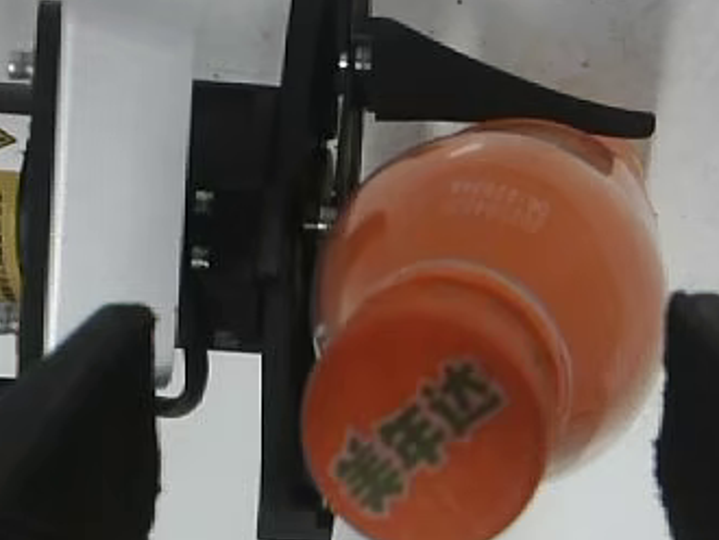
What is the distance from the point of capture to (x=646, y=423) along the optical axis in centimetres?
35.5

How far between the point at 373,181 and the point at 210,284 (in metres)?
0.07

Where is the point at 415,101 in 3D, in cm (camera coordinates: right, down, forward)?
(1.3, -4.0, 25.2)

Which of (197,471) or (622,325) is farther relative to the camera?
(197,471)

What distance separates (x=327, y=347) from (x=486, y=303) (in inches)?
0.79

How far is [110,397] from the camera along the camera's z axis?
106 millimetres

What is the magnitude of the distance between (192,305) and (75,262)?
0.229ft

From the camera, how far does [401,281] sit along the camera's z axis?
138 millimetres

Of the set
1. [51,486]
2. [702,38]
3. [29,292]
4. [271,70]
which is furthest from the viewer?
[271,70]

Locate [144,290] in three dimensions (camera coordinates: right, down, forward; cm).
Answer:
(-3.6, 0.3, 18.6)

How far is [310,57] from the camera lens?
0.809 ft

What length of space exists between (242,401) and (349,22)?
0.18m

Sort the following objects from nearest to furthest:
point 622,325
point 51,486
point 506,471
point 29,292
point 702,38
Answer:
point 51,486, point 506,471, point 622,325, point 29,292, point 702,38

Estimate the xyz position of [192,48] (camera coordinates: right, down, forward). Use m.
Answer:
(-0.028, -0.038, 0.181)

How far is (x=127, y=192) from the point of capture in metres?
0.18

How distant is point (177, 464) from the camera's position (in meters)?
0.40

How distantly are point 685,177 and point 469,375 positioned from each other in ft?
0.79

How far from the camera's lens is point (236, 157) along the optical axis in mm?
240

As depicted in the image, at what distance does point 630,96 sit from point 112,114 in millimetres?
211

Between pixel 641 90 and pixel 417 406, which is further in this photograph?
pixel 641 90

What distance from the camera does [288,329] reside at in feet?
0.83

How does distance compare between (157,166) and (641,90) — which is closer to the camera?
(157,166)

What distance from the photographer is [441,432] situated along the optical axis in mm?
125
